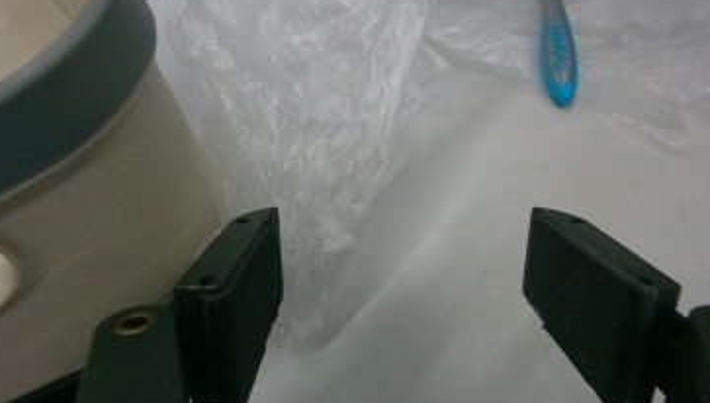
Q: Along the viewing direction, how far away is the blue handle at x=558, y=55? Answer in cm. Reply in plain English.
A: Roughly 18.0 cm.
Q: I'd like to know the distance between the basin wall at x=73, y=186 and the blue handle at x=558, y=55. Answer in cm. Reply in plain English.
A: I'd say 18.1 cm.
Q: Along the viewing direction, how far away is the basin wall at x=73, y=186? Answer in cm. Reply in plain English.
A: About 9.2 cm.
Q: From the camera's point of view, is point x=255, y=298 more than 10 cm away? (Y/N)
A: N.
